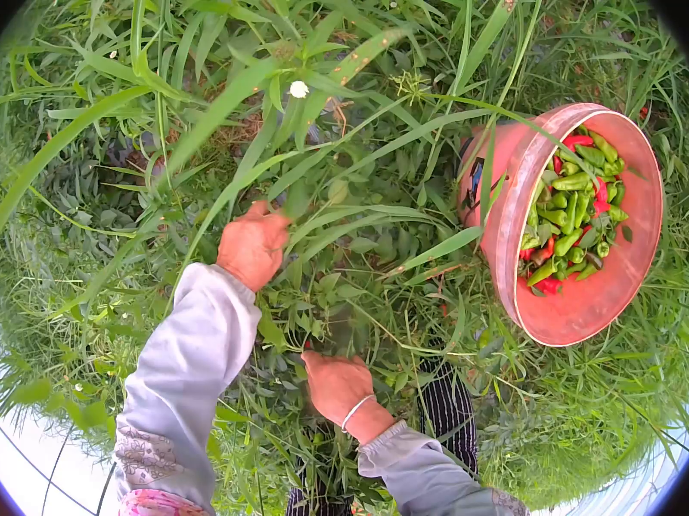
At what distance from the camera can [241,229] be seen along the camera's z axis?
267 millimetres

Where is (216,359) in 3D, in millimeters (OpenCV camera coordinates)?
(-132, 105, 235)

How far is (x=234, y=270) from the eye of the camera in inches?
10.17

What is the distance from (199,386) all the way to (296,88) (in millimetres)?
270

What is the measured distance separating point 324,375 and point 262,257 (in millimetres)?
161

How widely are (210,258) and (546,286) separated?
502 mm

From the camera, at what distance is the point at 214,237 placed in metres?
0.319

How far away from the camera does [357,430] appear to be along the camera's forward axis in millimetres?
259

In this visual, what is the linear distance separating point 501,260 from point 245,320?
273 millimetres

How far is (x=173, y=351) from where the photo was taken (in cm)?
21.0

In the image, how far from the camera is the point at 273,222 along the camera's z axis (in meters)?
0.276

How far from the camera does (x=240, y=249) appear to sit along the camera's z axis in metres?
0.263

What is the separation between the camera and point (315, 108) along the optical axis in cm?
15.1

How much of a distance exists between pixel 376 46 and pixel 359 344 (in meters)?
0.395

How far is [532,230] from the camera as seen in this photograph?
1.033ft

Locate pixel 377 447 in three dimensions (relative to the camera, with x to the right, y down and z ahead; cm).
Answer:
(3.8, 21.1, 23.8)

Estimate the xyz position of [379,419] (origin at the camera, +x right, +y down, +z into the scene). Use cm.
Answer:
(4.2, 18.8, 26.4)
